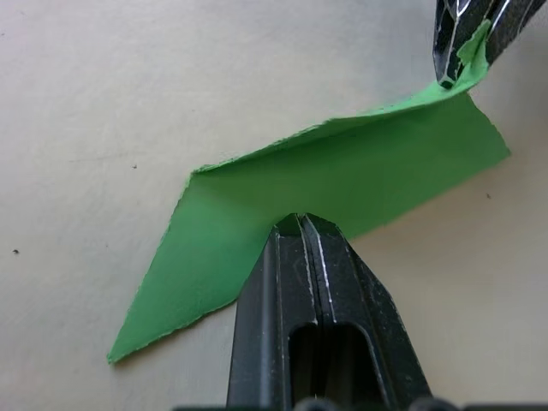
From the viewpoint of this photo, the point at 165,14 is 13.9 cm away.
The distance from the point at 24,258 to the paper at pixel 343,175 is 9.3 cm.
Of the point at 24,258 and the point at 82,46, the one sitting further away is the point at 82,46.
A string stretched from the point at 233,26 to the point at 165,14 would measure 2.9 cm.
